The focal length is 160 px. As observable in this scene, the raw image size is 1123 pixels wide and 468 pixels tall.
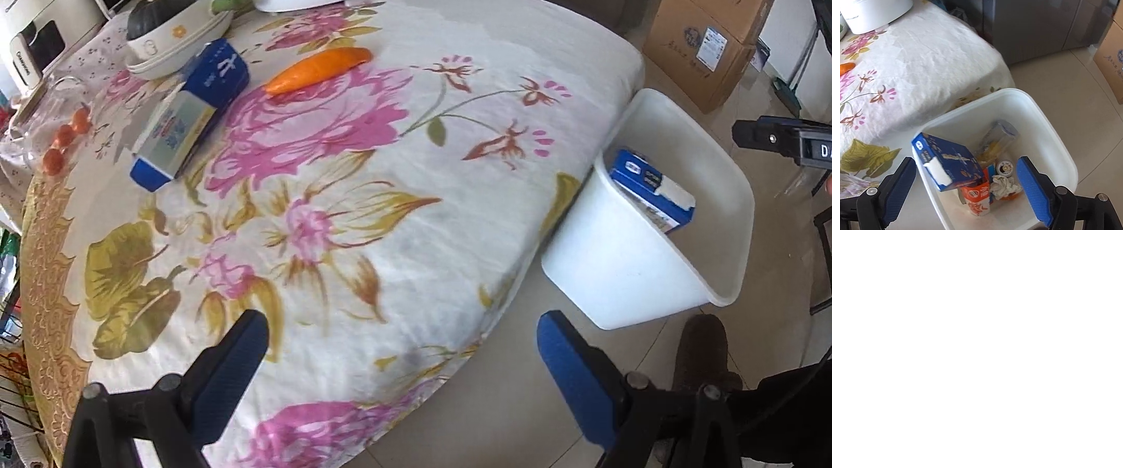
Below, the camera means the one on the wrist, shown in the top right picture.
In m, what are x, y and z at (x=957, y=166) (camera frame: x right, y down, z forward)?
(-0.037, 0.082, 0.239)

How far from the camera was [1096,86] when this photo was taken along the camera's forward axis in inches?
25.29

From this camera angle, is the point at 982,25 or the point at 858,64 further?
the point at 982,25

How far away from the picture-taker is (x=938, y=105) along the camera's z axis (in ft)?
0.74

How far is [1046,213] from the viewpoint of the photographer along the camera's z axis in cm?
6.5

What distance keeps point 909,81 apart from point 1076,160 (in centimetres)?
56.8

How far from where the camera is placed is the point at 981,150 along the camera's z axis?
0.38 m

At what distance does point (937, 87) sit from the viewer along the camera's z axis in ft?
0.73

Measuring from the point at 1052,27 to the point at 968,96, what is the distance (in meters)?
0.50

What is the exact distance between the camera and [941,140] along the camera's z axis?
0.842ft

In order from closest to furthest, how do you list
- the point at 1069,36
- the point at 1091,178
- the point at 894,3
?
the point at 894,3 → the point at 1091,178 → the point at 1069,36

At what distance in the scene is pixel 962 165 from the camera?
257mm

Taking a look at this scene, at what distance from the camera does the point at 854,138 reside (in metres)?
0.18

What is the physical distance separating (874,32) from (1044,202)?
495 millimetres

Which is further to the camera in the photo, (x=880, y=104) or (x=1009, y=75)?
(x=1009, y=75)

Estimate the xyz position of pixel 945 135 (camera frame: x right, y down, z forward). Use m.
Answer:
(-0.067, 0.038, 0.294)

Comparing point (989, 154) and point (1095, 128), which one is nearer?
point (989, 154)

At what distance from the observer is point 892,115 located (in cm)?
20.1

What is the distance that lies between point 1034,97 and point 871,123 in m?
0.55

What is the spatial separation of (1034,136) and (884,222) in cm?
28.7

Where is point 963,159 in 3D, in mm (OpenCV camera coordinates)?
(-33, 81, 279)

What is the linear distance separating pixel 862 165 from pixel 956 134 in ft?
0.65

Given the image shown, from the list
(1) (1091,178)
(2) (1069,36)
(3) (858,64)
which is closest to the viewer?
(3) (858,64)
